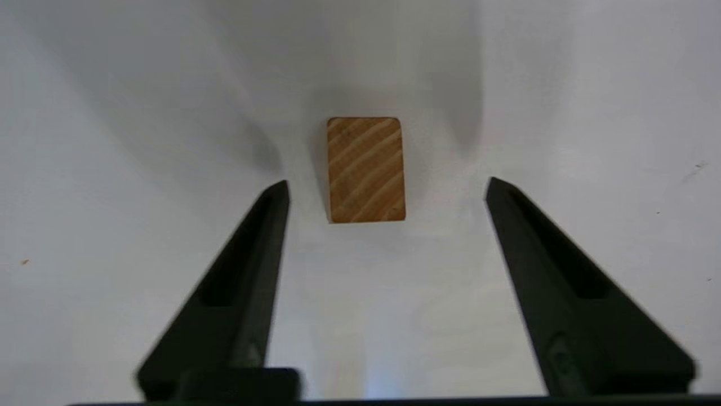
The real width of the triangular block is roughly 2.6cm.
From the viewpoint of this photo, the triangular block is 12.2cm away.
